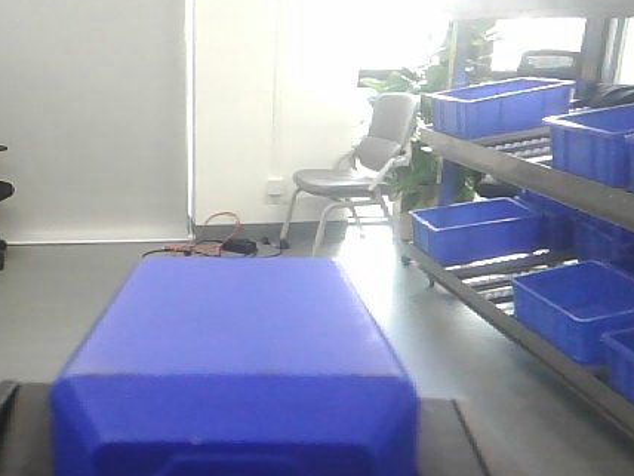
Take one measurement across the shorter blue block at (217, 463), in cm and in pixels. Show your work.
Actual span ≈ 3.9 cm
Endpoints: (54, 463), (415, 463)
Apparent span = 415 - 54 = 361 px
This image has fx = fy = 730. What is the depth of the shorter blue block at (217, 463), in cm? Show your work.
Distance from the camera = focal length × actual span / apparent span = 730 × 3.9 / 361 = 7.9 cm
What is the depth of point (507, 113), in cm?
238.4
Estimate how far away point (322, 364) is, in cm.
8.2
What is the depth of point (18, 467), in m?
0.088
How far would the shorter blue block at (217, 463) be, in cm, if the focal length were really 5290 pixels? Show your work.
Distance from the camera = focal length × actual span / apparent span = 5290 × 3.9 / 361 = 57.1 cm
